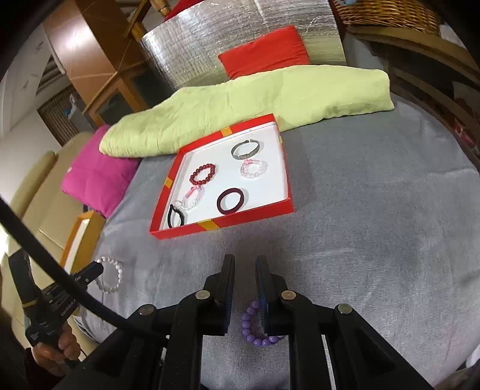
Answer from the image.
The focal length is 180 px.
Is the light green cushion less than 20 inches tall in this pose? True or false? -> true
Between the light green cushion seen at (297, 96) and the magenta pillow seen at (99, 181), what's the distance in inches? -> 26.1
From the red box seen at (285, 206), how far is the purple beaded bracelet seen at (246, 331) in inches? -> 6.5
